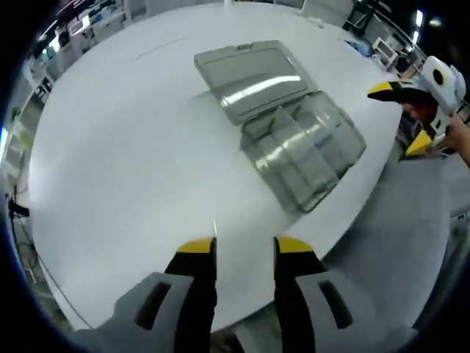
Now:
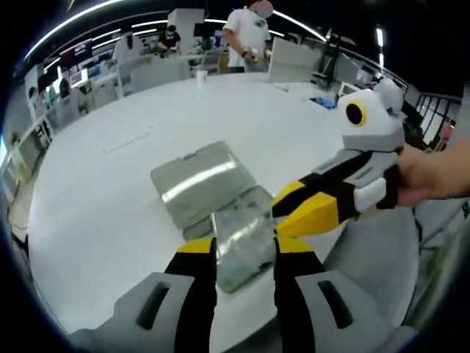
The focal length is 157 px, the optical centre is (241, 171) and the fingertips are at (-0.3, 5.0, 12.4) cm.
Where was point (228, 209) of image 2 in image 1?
[291, 110]
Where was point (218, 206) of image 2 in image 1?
[281, 102]
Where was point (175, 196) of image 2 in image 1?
[228, 86]
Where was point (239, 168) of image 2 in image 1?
[299, 70]
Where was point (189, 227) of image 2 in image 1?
[251, 121]
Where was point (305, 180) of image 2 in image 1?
[392, 85]
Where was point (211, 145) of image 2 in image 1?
[267, 41]
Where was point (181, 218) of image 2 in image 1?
[239, 110]
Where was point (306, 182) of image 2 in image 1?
[393, 87]
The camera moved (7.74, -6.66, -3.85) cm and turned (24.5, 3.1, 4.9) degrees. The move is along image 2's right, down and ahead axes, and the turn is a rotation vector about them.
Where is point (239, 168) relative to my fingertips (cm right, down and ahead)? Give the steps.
Same point in image 1: (299, 70)
Lens distortion: too large to triangulate
Depth by eye ≈ 30.9 cm
Right of the camera = (x - centre x) * depth / focal length = (239 - 241) * 30.9 / 157 = -0.4 cm
Down from the camera = (y - centre y) * depth / focal length = (168 - 171) * 30.9 / 157 = -0.6 cm
From the fingertips = (right, down, depth) - fingertips = (-0.4, -0.6, 30.9) - (-0.3, 5.0, 12.4) = (-0.1, -5.6, 18.5) cm
Between the fingers? no
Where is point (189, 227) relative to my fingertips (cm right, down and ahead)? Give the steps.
Same point in image 1: (251, 121)
Lens distortion: too large to triangulate
Depth by eye ≈ 21.9 cm
Right of the camera ≈ -7.8 cm
Down from the camera ≈ 8.5 cm
From the fingertips = (right, down, depth) - fingertips = (-7.8, 8.5, 21.9) - (-0.3, 5.0, 12.4) = (-7.5, 3.5, 9.5) cm
Between the fingers? no
